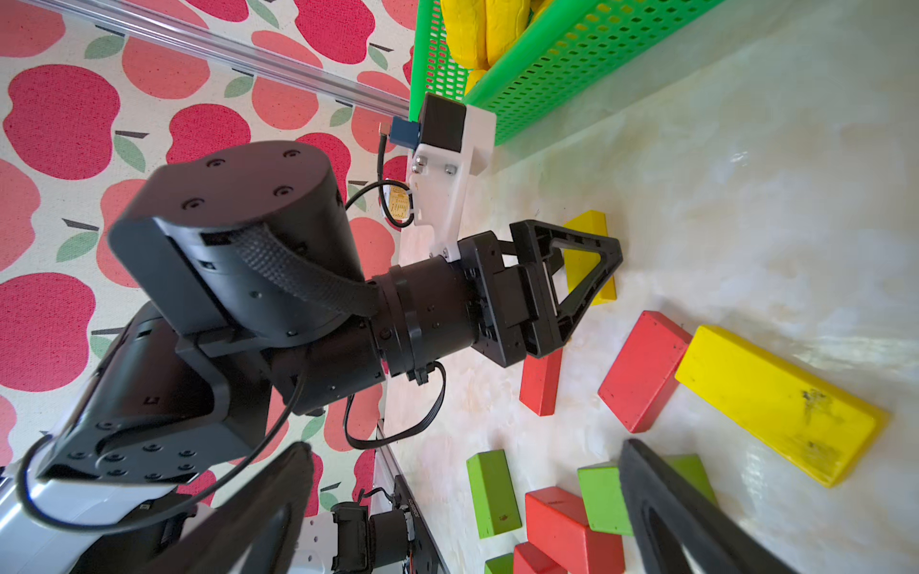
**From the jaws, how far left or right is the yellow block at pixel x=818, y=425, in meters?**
right: 0.132 m

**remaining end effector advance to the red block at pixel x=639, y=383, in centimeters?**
7.7 cm

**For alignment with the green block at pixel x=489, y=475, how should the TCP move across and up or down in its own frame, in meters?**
right: 0.025 m, then down: 0.199 m

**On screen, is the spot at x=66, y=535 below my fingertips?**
yes

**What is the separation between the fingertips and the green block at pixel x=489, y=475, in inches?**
9.4 in

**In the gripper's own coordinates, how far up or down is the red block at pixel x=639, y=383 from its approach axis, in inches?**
down: 1.8 in

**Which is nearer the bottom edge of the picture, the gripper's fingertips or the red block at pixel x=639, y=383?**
the gripper's fingertips

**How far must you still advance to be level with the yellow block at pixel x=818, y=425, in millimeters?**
23 mm

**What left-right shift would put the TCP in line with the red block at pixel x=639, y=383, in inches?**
right: 4.0 in

